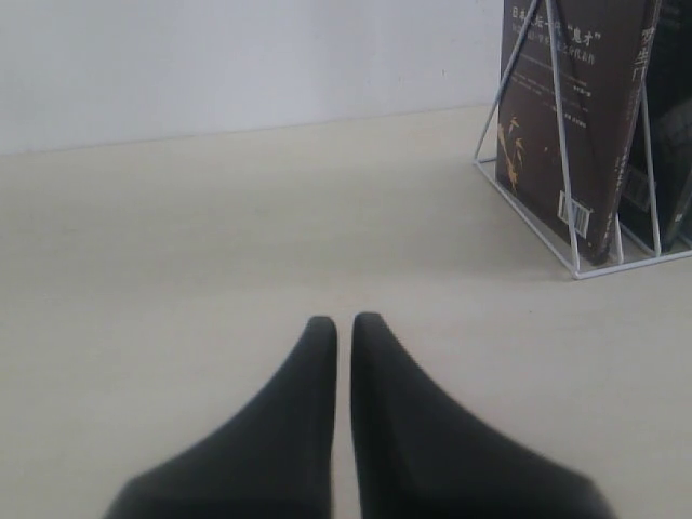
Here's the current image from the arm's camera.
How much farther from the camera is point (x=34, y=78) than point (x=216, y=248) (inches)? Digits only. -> 6.2
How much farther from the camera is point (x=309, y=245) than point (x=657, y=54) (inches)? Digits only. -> 3.9
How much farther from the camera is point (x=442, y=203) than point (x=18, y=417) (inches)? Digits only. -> 6.1
